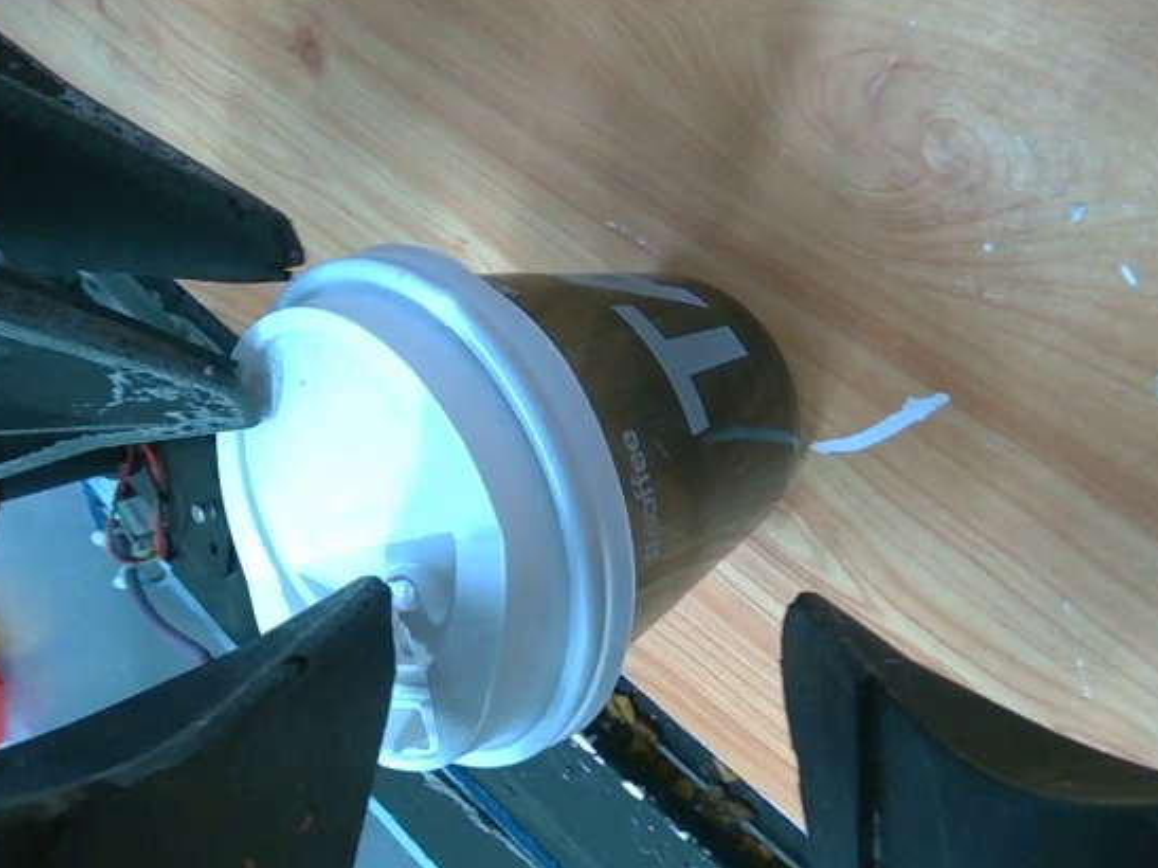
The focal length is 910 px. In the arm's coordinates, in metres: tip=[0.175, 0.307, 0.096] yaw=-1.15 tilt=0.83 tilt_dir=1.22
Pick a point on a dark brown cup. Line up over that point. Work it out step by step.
Dark brown cup: at (672, 352)
Spot straight below the gripper: (585, 600)
Gap right in the picture ≈ -0.005 m (as if seen from straight overhead; perspective puts the point's pixel right of the landing spot)
Gap up in the picture ≈ 0.036 m
Picture right, in the arm's axes = (cos(yaw), sin(yaw)) = (cos(-1.15), sin(-1.15)) = (0.408, -0.913)
Picture up, in the arm's axes = (-sin(yaw), cos(yaw)) = (0.913, 0.408)
Move = gap right × picture right + gap up × picture up = -0.005 × (0.408, -0.913) + 0.036 × (0.913, 0.408) = (0.031, 0.019) m
Goal = tip + move = (0.175, 0.307) + (0.031, 0.019) = (0.206, 0.326) m
Length of the move = √(0.031² + 0.019²) = 0.036 m
Lined up before moving (within 0.02 m)? 0.036 ≥ 0.02, so no
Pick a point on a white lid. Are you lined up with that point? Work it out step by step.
White lid: at (422, 475)
Spot straight below the gripper: (585, 600)
Gap right in the picture ≈ -0.010 m
Gap up in the picture ≈ 0.026 m
Picture right, in the arm's axes = (cos(yaw), sin(yaw)) = (cos(-1.15), sin(-1.15)) = (0.408, -0.913)
Picture up, in the arm's axes = (-sin(yaw), cos(yaw)) = (0.913, 0.408)
Move = gap right × picture right + gap up × picture up = -0.010 × (0.408, -0.913) + 0.026 × (0.913, 0.408) = (0.020, 0.020) m
Goal = tip + move = (0.175, 0.307) + (0.020, 0.020) = (0.195, 0.327) m
Length of the move = √(0.020² + 0.020²) = 0.028 m
Lined up (within 0.02 m)? 0.028 ≥ 0.02, so no
